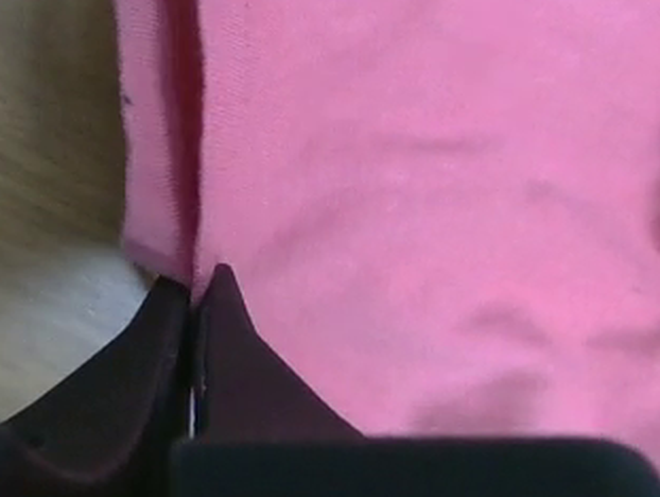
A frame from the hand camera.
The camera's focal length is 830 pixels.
In this picture, how far from the camera is the spot at (x=149, y=75)? [centimetres] Number only.

14.4

Relative to the camera, is the spot at (x=45, y=128) farther off than the spot at (x=98, y=455)? Yes or no?

yes

Camera-to-spot at (x=139, y=43) range? [centimetres] Number only.

14.1

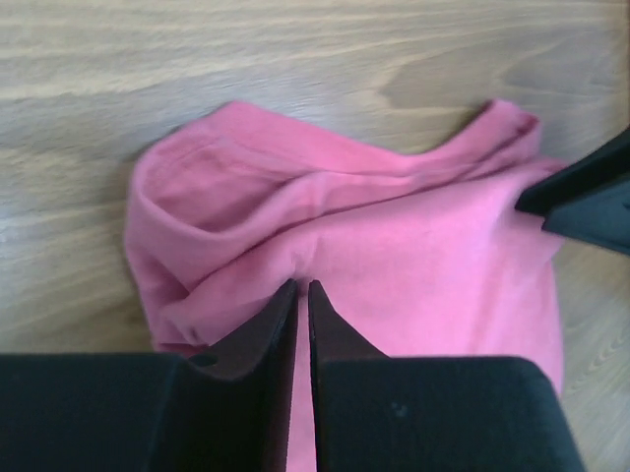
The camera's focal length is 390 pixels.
In this picture, how far from the camera is the spot at (x=555, y=312)? [centimetres] Number only.

29.1

Relative to the camera, is the spot at (x=284, y=300) farther off than the spot at (x=594, y=162)? Yes or no?

no

Camera-to-spot at (x=218, y=236) range? [centimetres] Number only.

14.2

